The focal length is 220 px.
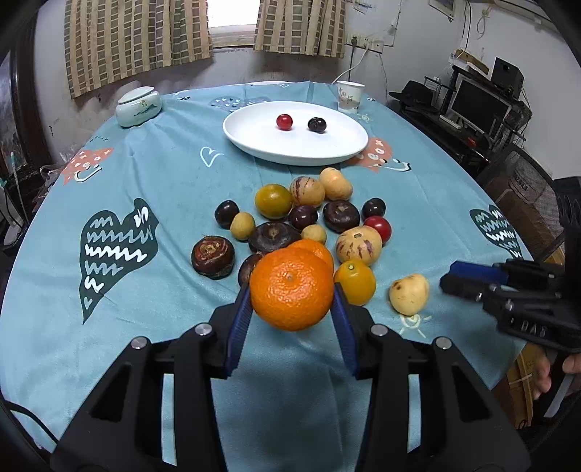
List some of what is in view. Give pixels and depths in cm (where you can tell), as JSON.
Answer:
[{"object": "white plate", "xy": [254, 142]}, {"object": "lidded jar", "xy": [139, 106], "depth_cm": 39.9}, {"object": "paper cup", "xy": [349, 95], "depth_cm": 47.2}, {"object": "blue-clothed bench", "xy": [145, 291], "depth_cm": 17.4}]

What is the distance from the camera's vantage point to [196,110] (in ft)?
1.514

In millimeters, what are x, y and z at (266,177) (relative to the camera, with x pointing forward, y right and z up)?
(295, -32, 71)

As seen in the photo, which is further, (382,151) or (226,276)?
(382,151)

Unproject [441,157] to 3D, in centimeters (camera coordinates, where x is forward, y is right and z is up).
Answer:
(39.6, 33.6, 16.2)

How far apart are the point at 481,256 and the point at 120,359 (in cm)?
37.2

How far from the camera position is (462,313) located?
0.175 metres

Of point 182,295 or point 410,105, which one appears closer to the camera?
point 182,295

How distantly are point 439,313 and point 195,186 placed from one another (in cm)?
32.8

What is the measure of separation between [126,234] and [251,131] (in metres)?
0.276

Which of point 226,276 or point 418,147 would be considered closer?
point 226,276

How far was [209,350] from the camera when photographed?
69 millimetres

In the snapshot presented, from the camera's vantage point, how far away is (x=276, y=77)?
1.022 meters

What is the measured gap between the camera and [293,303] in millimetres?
100

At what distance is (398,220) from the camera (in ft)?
0.863

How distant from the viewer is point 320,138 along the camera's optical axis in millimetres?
383

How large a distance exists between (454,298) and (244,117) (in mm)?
446

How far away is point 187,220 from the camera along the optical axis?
9.35 inches
